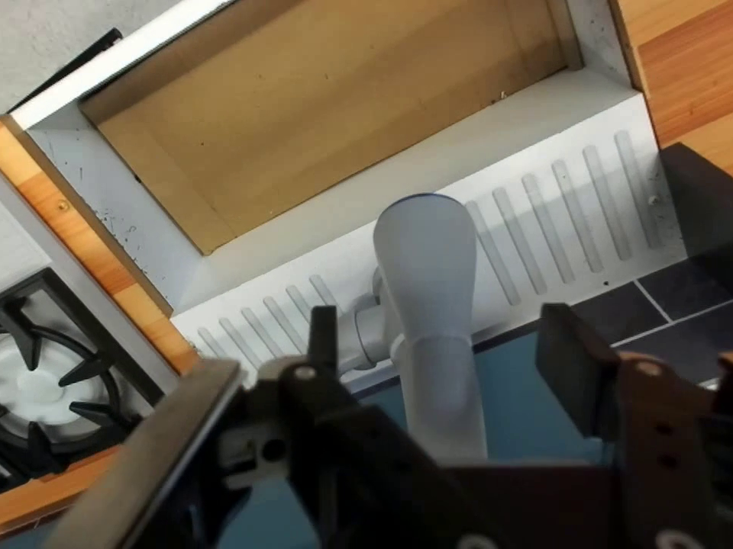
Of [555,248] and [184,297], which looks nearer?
[555,248]

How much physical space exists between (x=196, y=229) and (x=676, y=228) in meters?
0.34

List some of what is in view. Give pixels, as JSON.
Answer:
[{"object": "faucet", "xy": [428, 260]}]

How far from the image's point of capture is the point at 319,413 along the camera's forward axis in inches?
4.09

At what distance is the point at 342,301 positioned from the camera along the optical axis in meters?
0.38

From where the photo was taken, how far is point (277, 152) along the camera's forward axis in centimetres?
42.1

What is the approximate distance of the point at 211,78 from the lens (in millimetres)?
391

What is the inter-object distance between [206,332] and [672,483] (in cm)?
35.2

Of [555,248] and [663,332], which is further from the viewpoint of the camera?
[555,248]

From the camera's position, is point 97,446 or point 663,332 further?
point 97,446

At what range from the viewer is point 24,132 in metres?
0.33

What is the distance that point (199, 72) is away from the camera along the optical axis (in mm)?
389

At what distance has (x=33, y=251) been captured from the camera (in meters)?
0.34

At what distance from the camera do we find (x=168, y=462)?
0.09 meters

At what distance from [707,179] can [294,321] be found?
0.845 feet

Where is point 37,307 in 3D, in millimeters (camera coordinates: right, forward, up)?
(-213, 358, -22)

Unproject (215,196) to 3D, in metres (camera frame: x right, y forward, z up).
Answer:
(-0.120, 0.440, 0.062)

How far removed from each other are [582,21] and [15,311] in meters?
0.40
